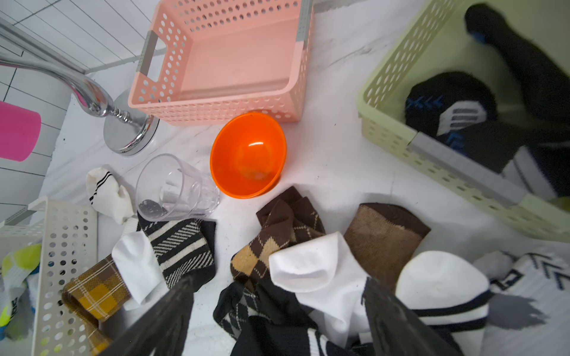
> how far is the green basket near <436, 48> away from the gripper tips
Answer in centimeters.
33.8
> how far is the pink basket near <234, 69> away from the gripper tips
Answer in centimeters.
38.2
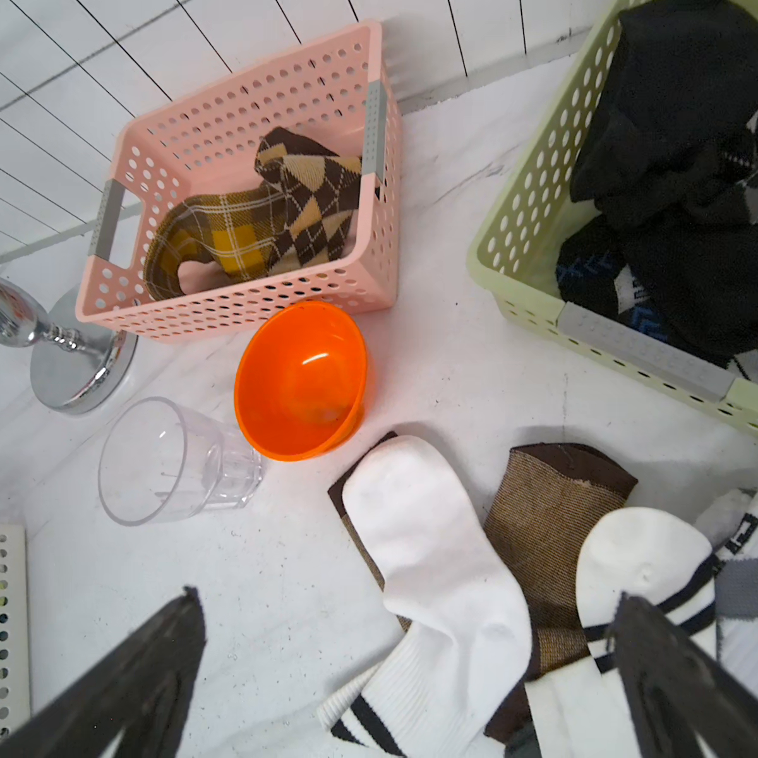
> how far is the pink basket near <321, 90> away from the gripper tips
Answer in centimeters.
43.2
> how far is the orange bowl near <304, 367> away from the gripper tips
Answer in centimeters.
27.2
